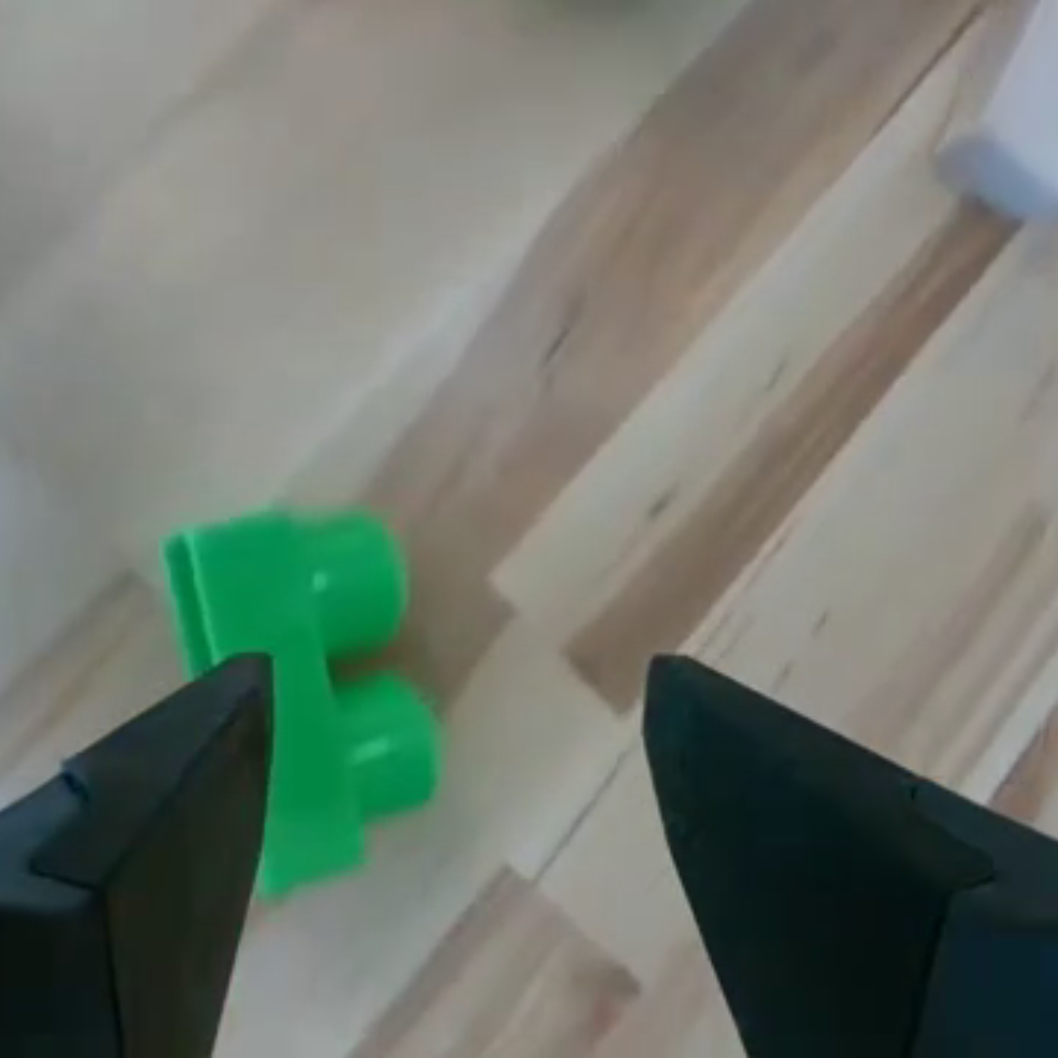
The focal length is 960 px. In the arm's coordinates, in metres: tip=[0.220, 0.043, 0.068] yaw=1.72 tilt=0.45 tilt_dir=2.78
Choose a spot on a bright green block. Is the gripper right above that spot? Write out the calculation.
Bright green block: at (286, 583)
Spot straight below the gripper: (358, 656)
Gap right in the picture ≈ -0.014 m
Gap up in the picture ≈ 0.013 m
Picture right, in the arm's axes = (cos(yaw), sin(yaw)) = (cos(1.72), sin(1.72)) = (-0.149, 0.989)
Picture up, in the arm's axes = (-sin(yaw), cos(yaw)) = (-0.989, -0.149)
Move = gap right × picture right + gap up × picture up = -0.014 × (-0.149, 0.989) + 0.013 × (-0.989, -0.149) = (-0.011, -0.016) m
Target = tip + move = (0.220, 0.043) + (-0.011, -0.016) = (0.209, 0.027) m
Distance to move = √((-0.011)² + (-0.016)²) = 0.019 m
Lined up (within 0.02 m)? 0.019 < 0.02, so yes
